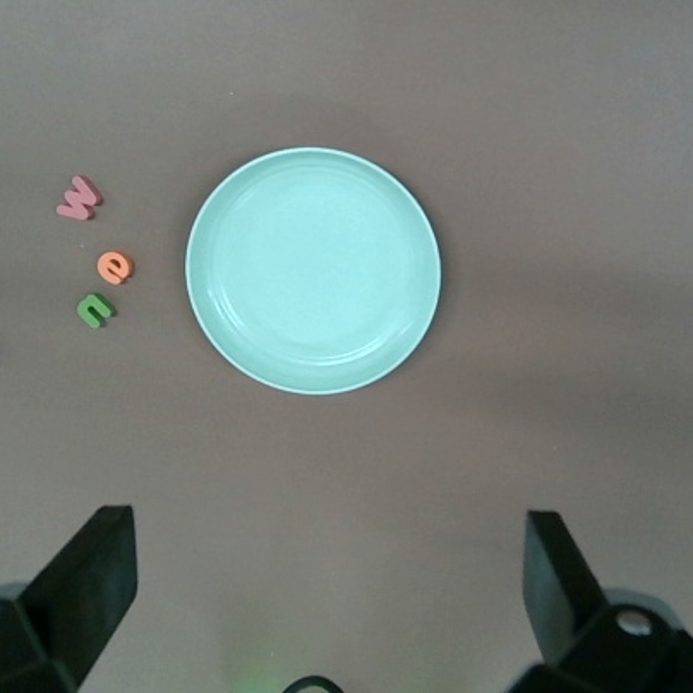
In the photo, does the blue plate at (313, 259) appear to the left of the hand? yes
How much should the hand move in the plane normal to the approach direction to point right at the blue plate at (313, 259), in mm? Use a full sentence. The in-plane displacement from the gripper axis to the blue plate at (313, 259) amounts to 39 mm left and 36 mm up.
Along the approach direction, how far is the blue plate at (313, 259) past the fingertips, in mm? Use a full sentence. Measured along the approach axis, the fingertips are short of the blue plate at (313, 259) by 378 mm.
